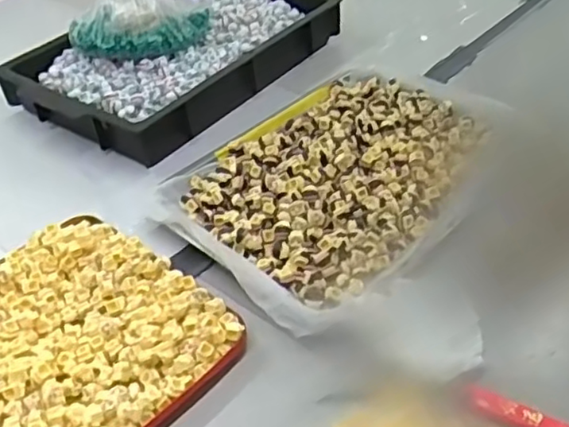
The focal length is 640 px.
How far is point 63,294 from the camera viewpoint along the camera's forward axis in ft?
1.84

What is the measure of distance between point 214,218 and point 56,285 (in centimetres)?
15.6

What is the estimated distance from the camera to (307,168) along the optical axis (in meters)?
0.65

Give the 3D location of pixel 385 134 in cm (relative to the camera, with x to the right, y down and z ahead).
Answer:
(11.1, -8.6, 70.2)

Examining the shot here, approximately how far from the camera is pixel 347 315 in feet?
1.61

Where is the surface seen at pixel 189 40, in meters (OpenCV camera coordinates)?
(-0.120, -0.219, 0.808)

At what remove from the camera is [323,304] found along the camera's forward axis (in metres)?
0.53

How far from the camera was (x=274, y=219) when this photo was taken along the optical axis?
0.60 metres

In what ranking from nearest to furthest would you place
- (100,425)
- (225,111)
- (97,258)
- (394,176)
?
(100,425)
(97,258)
(394,176)
(225,111)

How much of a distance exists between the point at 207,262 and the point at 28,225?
242mm

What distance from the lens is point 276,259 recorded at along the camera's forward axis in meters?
0.57

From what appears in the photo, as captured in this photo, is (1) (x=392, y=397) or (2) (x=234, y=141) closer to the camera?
(1) (x=392, y=397)

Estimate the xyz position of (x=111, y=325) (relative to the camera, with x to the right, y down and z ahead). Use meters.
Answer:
(-0.142, 0.092, 0.518)

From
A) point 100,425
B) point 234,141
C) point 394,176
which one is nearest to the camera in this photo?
point 100,425

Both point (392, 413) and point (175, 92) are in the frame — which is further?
point (175, 92)

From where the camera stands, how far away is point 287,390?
1.599 ft

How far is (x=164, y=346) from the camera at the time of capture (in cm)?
48.9

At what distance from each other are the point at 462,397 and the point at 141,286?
0.906ft

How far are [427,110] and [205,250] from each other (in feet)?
1.03

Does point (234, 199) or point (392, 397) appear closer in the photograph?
point (392, 397)

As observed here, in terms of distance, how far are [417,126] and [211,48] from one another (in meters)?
0.29

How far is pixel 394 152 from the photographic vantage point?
0.68 m

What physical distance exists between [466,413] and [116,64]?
591 mm
